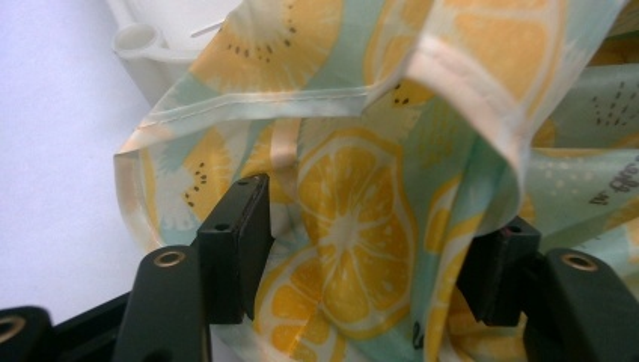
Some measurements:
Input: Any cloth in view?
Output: yes
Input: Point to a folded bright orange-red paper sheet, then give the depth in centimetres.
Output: I don't see any folded bright orange-red paper sheet in this image.
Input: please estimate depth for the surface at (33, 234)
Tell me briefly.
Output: Roughly 10.8 centimetres.
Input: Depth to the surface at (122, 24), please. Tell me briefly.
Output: Approximately 10.5 centimetres.
